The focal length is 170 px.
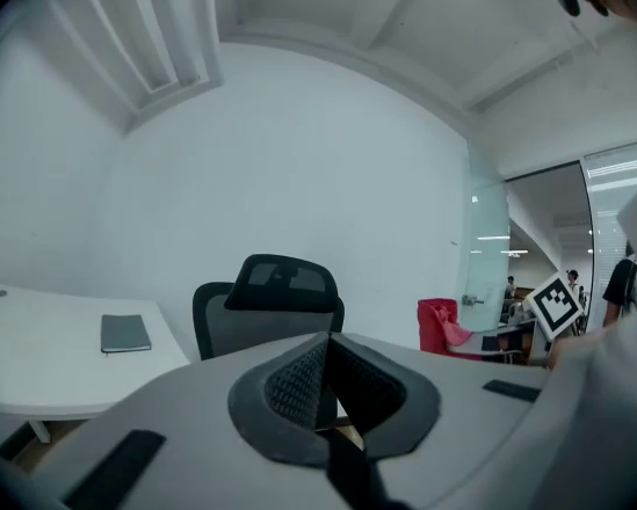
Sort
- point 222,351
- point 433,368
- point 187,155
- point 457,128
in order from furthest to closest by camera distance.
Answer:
point 457,128 → point 187,155 → point 222,351 → point 433,368

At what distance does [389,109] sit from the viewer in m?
0.99

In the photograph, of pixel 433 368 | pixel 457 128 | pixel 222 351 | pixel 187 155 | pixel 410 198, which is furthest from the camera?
pixel 457 128

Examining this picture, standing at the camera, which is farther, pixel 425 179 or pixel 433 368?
pixel 425 179

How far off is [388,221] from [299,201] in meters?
0.53

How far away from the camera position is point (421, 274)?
1051mm

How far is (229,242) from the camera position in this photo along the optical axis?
78.5 cm

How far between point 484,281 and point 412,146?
1.39 m

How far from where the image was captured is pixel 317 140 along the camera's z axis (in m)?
0.87

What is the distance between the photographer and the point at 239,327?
49.3 cm

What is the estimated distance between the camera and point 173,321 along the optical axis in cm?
71.2

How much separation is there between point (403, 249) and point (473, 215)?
0.94 meters

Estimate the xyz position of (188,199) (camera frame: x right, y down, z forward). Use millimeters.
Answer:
(-640, -263, 731)

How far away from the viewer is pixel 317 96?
34.15 inches

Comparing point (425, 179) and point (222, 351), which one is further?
point (425, 179)

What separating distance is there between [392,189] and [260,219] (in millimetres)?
797

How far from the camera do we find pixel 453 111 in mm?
1319

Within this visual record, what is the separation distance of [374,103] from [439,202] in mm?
866

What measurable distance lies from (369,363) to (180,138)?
1.20 metres

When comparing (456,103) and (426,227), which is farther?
(456,103)

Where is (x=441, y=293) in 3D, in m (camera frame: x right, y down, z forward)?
(0.894, 0.294, 1.102)

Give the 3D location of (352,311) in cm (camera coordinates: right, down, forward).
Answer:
(18.3, 31.2, 93.2)

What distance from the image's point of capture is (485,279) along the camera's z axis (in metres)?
1.26
